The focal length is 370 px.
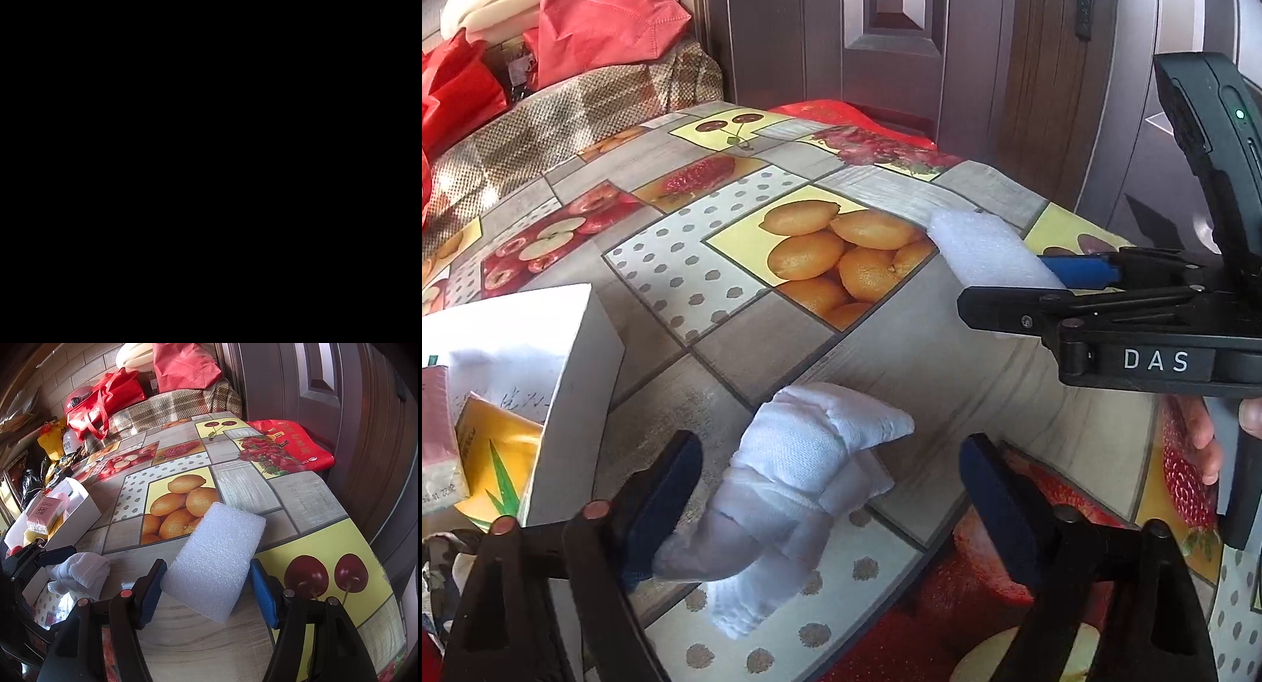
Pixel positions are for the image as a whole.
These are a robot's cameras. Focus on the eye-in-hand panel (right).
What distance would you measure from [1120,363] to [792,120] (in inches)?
17.26

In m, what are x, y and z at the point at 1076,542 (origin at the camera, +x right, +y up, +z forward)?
(0.049, -0.041, 0.056)

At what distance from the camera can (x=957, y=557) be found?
4.12 inches

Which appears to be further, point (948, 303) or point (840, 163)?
point (840, 163)

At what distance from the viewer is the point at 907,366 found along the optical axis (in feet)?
0.520

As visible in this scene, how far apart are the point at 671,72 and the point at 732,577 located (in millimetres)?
680

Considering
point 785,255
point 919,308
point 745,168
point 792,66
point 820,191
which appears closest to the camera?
point 919,308

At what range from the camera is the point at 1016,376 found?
15.3 centimetres

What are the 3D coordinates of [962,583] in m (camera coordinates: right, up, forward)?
(0.041, -0.080, 0.098)

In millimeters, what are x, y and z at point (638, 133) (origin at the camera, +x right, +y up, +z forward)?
(-273, 283, 380)

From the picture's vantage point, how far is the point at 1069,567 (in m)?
0.050

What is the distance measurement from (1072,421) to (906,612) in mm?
106

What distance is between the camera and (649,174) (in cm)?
29.7

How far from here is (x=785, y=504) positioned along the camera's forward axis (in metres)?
0.083

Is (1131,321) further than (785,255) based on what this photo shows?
No

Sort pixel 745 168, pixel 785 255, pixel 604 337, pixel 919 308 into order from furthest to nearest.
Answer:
pixel 745 168 > pixel 785 255 > pixel 919 308 > pixel 604 337

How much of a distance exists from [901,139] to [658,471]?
0.652 m

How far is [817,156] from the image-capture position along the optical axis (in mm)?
302

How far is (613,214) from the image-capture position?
0.818 ft

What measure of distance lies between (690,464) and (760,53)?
0.763m

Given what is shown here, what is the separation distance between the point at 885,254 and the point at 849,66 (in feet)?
2.002

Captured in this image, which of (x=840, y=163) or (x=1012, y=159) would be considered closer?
(x=840, y=163)

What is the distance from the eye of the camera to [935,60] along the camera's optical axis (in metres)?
0.460
